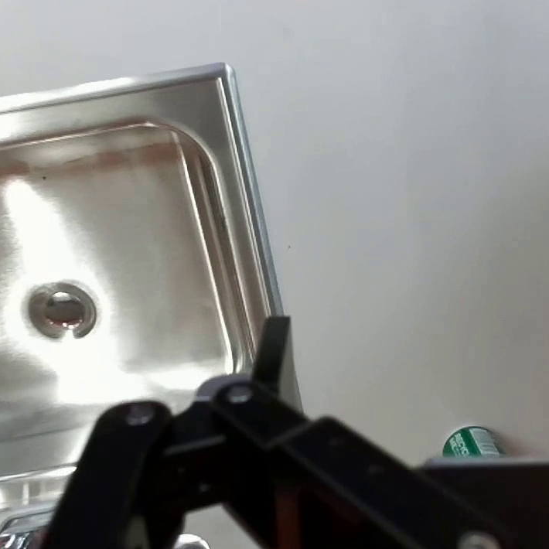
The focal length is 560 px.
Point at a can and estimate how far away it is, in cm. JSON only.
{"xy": [472, 441], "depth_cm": 53.6}
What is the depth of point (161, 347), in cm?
60.5
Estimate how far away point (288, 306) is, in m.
0.503
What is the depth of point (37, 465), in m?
0.550
